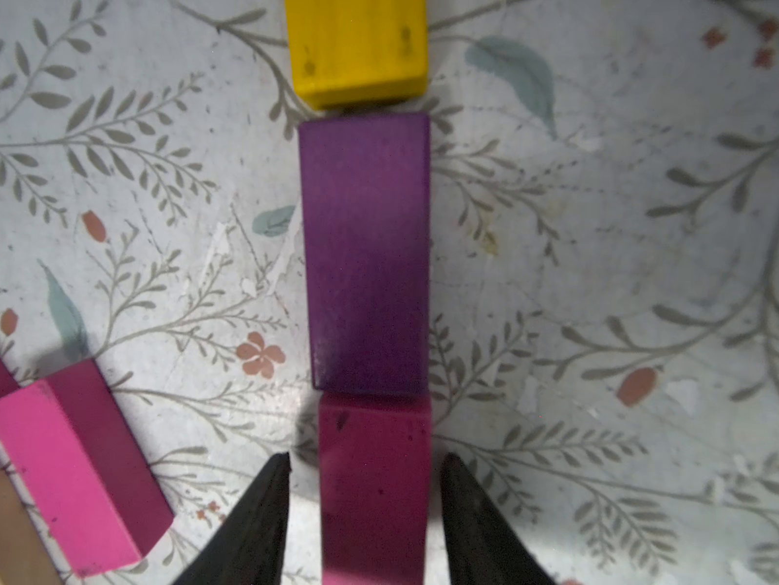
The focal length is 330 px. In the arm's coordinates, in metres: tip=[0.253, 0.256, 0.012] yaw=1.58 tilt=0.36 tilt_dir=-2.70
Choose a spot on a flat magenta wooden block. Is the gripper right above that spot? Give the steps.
Flat magenta wooden block: at (375, 480)
Going straight down, the gripper lands at: (369, 473)
Offset right in the picture ≈ 0.004 m
Offset up in the picture ≈ 0.007 m (measured parallel to the ground, though from here the point appears below the landing spot)
Picture right, in the arm's axes = (cos(yaw), sin(yaw)) = (cos(1.58), sin(1.58)) = (-0.009, 1.000)
Picture up, in the arm's axes = (-sin(yaw), cos(yaw)) = (-1.000, -0.009)
Move = offset right × picture right + offset up × picture up = 0.004 × (-0.009, 1.000) + 0.007 × (-1.000, -0.009) = (-0.007, 0.004) m
Target = tip + move = (0.253, 0.256) + (-0.007, 0.004) = (0.246, 0.260) m
Length of the move = √((-0.007)² + 0.004²) = 0.008 m
Lined up (within 0.02 m)? 0.008 < 0.02, so yes
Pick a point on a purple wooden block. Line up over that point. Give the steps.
Purple wooden block: at (365, 253)
Going straight down, the gripper lands at: (369, 473)
Offset right in the picture ≈ 0.002 m
Offset up in the picture ≈ 0.060 m
Picture right, in the arm's axes = (cos(yaw), sin(yaw)) = (cos(1.58), sin(1.58)) = (-0.009, 1.000)
Picture up, in the arm's axes = (-sin(yaw), cos(yaw)) = (-1.000, -0.009)
Move = offset right × picture right + offset up × picture up = 0.002 × (-0.009, 1.000) + 0.060 × (-1.000, -0.009) = (-0.060, 0.001) m
Target = tip + move = (0.253, 0.256) + (-0.060, 0.001) = (0.193, 0.257) m
Length of the move = √((-0.060)² + 0.001²) = 0.060 m
Already lined up (within 0.02 m)? 0.060 ≥ 0.02, so no
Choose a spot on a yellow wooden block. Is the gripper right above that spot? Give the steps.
Yellow wooden block: at (358, 50)
Going straight down, the gripper lands at: (369, 473)
Offset right in the picture ≈ 0.000 m
Offset up in the picture ≈ 0.098 m
Picture right, in the arm's axes = (cos(yaw), sin(yaw)) = (cos(1.58), sin(1.58)) = (-0.009, 1.000)
Picture up, in the arm's axes = (-sin(yaw), cos(yaw)) = (-1.000, -0.009)
Move = offset right × picture right + offset up × picture up = 0.000 × (-0.009, 1.000) + 0.098 × (-1.000, -0.009) = (-0.098, -0.001) m
Target = tip + move = (0.253, 0.256) + (-0.098, -0.001) = (0.155, 0.255) m
Length of the move = √((-0.098)² + (-0.001)²) = 0.098 m
Lined up (within 0.02 m)? 0.098 ≥ 0.02, so no
